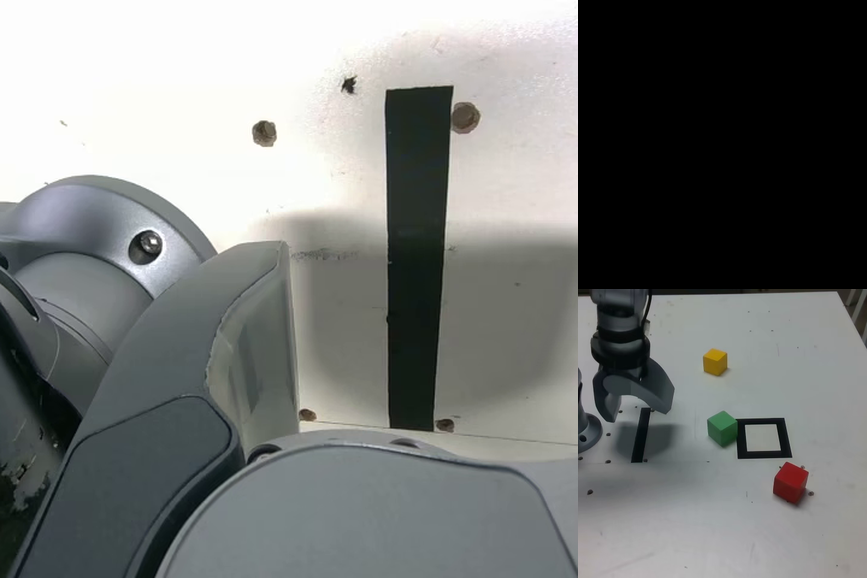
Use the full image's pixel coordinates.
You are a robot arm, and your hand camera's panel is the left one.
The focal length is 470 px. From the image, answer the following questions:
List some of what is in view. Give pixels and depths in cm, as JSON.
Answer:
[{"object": "black strip", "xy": [418, 253], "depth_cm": 17.3}]

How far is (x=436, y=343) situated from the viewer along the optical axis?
19.2 cm

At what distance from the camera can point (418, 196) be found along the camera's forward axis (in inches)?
6.35

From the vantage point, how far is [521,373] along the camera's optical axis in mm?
191

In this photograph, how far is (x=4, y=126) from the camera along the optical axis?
0.18 metres

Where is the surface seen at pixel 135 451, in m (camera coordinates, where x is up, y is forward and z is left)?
(-0.023, 0.067, 0.022)

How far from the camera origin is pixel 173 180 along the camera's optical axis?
0.580 feet

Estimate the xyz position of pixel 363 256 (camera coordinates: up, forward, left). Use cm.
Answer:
(1.2, 17.8, -2.8)

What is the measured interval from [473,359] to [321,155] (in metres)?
0.10

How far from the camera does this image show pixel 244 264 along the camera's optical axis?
0.348ft

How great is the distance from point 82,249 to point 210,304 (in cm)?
10.3

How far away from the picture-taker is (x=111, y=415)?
7.3cm

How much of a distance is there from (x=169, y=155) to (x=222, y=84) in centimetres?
3.4

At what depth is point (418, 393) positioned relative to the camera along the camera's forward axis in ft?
0.68

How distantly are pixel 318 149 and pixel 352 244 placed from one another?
3.7 centimetres

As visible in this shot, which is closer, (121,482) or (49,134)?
(121,482)

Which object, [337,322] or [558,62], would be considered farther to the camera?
[337,322]

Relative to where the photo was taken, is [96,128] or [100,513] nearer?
[100,513]
